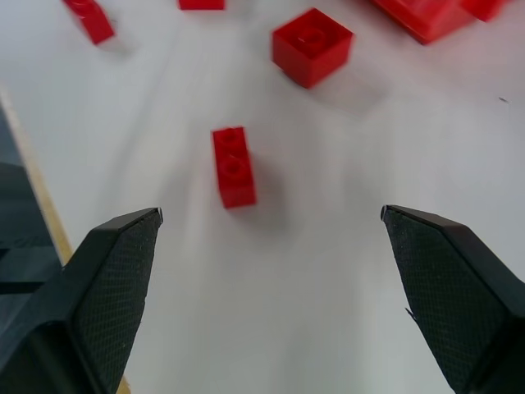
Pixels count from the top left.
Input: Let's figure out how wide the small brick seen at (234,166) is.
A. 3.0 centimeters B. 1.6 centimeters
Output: B
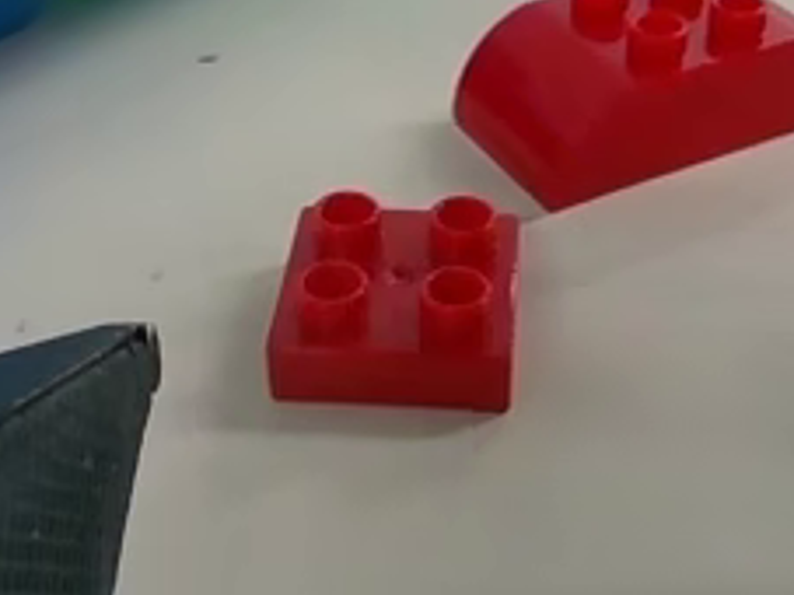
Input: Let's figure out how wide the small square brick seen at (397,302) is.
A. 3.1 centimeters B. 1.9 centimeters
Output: A
